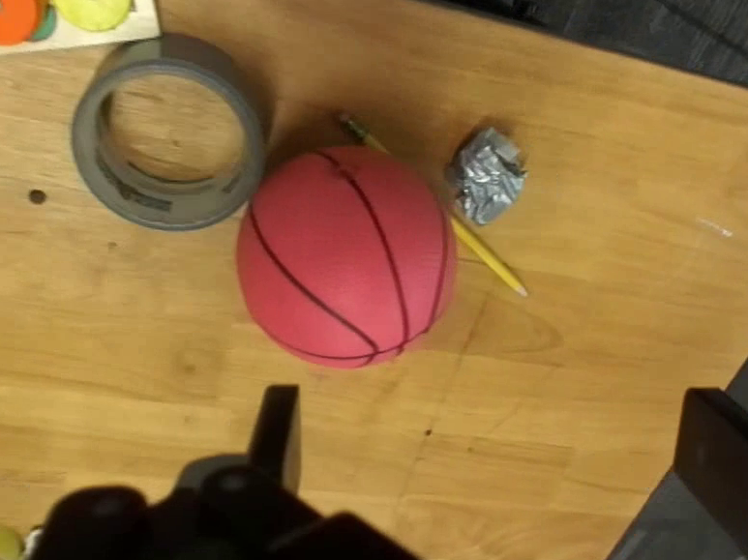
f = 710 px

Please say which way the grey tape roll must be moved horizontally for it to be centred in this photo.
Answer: right
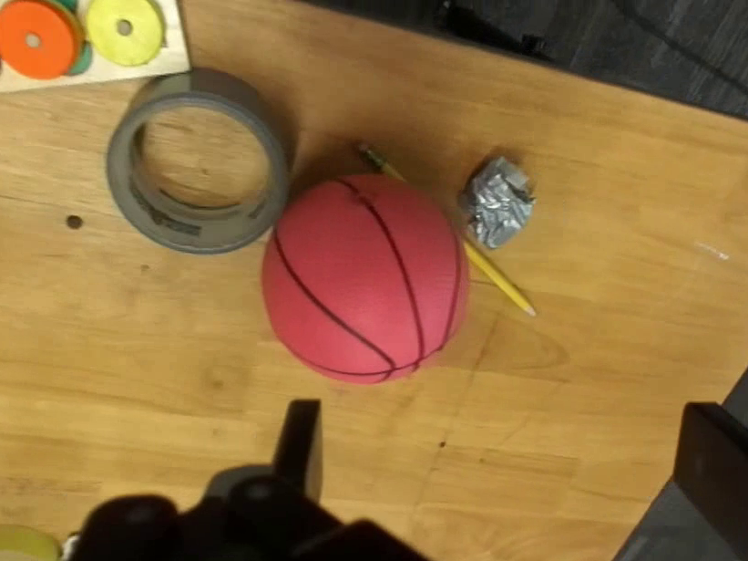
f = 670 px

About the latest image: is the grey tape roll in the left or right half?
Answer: left
